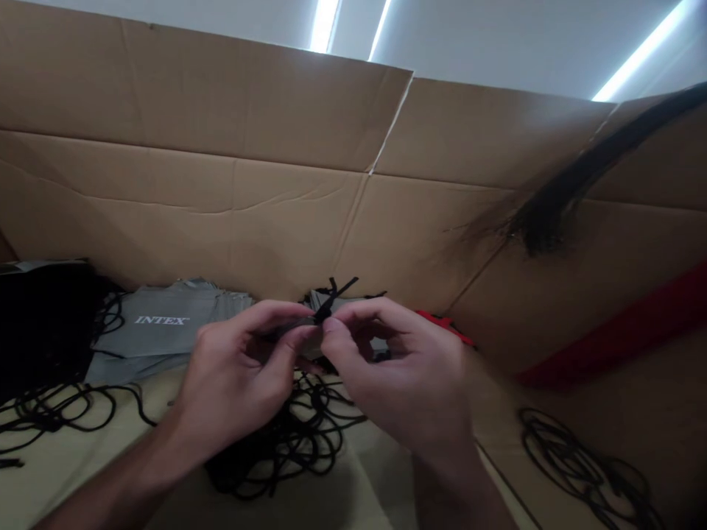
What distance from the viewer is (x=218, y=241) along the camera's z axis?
449mm

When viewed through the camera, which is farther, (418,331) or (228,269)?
(228,269)

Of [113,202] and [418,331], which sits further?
[113,202]

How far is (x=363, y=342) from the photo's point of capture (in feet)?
0.72

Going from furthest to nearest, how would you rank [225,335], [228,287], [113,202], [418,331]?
[228,287] > [113,202] > [418,331] > [225,335]

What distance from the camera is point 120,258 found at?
39.4cm

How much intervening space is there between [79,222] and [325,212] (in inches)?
19.95

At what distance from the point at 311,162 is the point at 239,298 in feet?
1.31

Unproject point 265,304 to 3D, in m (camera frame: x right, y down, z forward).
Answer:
(-0.063, 0.039, 0.159)

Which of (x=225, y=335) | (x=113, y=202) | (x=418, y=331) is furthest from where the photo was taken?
(x=113, y=202)

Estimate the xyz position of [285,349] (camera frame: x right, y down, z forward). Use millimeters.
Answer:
(-49, 81, 162)

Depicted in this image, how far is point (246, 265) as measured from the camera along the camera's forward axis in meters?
0.51

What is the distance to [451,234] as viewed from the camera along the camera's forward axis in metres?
0.62

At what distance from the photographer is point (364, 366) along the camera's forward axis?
0.506 ft

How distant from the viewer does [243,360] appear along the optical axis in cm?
13.4

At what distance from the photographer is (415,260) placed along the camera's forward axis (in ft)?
2.13

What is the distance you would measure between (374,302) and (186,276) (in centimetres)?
50.0

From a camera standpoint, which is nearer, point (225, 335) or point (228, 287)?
point (225, 335)

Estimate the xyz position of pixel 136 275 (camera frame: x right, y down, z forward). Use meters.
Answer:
(-0.502, 0.032, 0.428)

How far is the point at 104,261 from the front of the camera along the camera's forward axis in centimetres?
38.5

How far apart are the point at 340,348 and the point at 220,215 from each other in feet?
1.37

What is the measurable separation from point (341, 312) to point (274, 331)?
0.06 m

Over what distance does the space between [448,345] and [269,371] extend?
0.11 metres
